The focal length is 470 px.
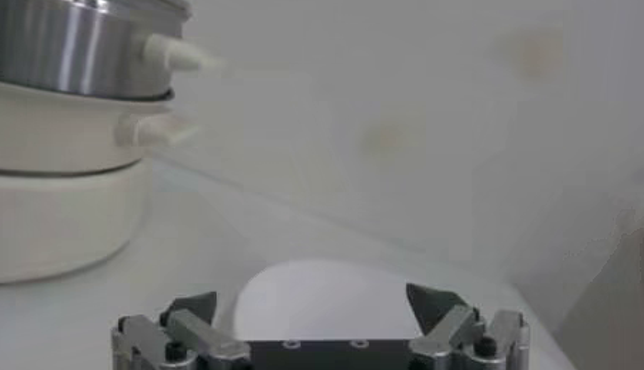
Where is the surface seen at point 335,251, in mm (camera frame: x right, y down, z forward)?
(16, 87, 615)

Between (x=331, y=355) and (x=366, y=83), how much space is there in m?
0.57

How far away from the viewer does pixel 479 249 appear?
731 mm

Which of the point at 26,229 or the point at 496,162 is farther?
the point at 496,162

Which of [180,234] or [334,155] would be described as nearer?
[180,234]

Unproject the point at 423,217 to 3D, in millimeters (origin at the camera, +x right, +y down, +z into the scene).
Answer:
(153, 49, 725)

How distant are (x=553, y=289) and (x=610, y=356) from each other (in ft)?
0.47

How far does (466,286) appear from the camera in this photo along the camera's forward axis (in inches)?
26.26

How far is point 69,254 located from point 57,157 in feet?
0.27

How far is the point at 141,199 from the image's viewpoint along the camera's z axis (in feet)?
1.41

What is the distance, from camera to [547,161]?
691mm

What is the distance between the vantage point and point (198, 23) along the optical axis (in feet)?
2.24

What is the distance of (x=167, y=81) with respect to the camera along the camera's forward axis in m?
0.38

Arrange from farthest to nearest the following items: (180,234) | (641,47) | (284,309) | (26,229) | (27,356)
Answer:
1. (641,47)
2. (180,234)
3. (284,309)
4. (26,229)
5. (27,356)

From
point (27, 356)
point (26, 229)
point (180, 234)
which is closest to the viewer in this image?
point (27, 356)

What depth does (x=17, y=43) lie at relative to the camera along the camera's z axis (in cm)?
26.1

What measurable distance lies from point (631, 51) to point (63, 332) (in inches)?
28.84

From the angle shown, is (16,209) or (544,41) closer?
(16,209)

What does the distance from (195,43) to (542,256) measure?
2.000 feet

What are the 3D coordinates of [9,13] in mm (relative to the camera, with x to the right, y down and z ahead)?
(-176, -97, 253)

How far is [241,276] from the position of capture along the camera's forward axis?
466 millimetres

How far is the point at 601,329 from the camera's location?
2.433ft

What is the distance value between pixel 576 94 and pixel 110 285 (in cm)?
63.4
